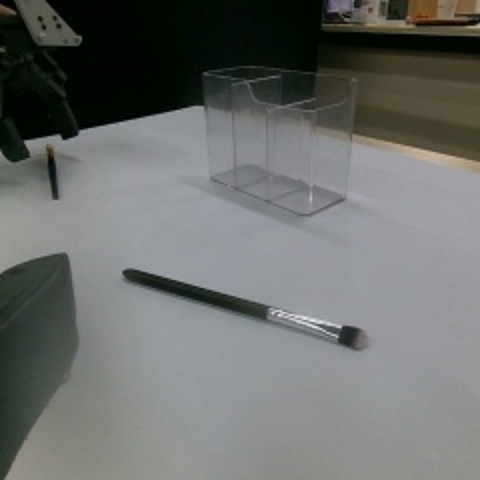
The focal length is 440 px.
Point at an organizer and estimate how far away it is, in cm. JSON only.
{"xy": [279, 113], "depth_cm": 32.9}
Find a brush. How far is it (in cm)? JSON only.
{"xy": [347, 335], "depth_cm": 22.0}
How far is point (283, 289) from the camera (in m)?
0.27
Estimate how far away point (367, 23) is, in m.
1.55
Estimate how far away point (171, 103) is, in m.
1.11
